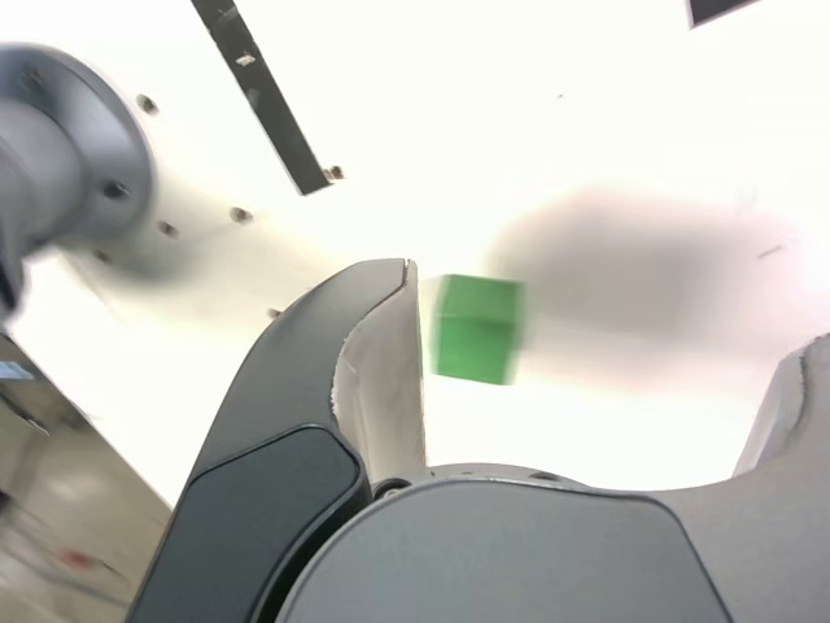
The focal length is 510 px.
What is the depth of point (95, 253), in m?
0.320
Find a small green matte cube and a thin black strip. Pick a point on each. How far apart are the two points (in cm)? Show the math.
Small green matte cube: at (480, 310), depth ≈ 24.5 cm
Thin black strip: at (223, 20), depth ≈ 22.9 cm
Difference in the image plane ≈ 17.9 cm
Depth difference = 24.5 - 22.9 = 1.6 cm
Straight-line distance = √(difference in the image plane² + depth difference²) = √(17.9² + 1.6²) = 18.0 cm
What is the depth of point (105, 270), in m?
0.327
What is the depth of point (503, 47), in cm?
21.3
